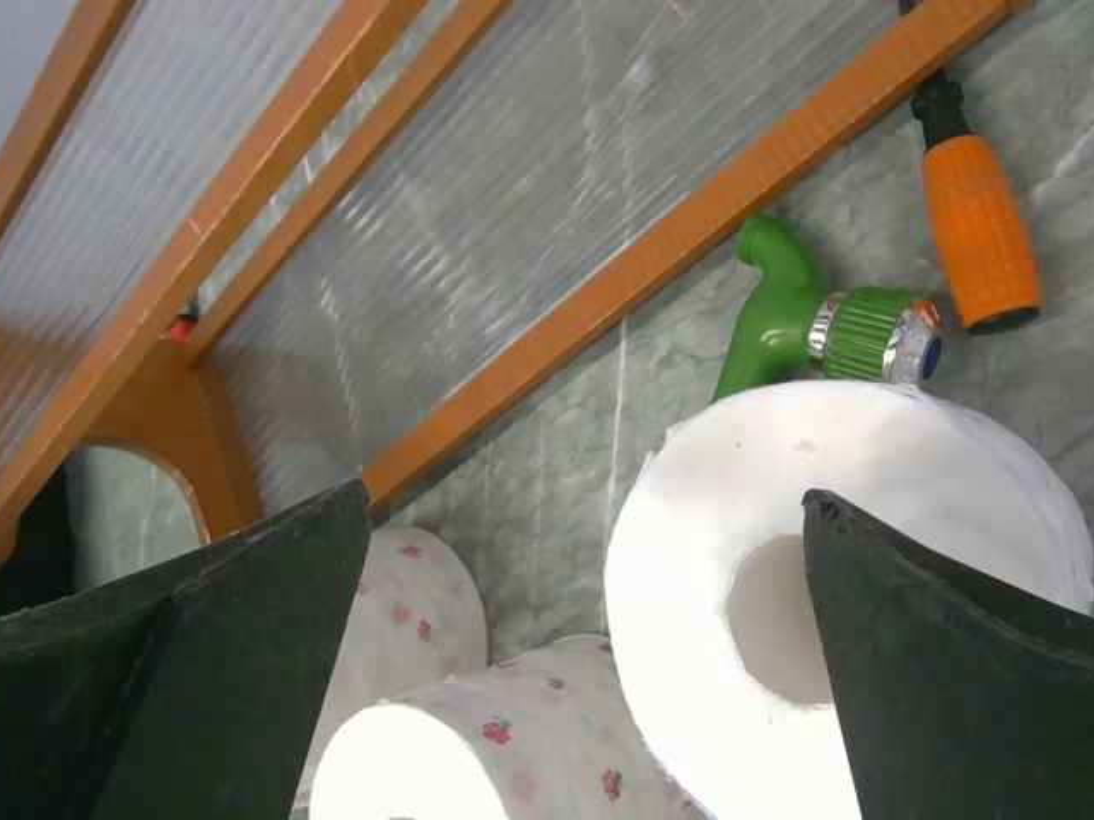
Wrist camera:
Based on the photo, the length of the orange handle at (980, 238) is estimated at 6 centimeters.
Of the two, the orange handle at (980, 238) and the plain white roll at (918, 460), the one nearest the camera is the plain white roll.
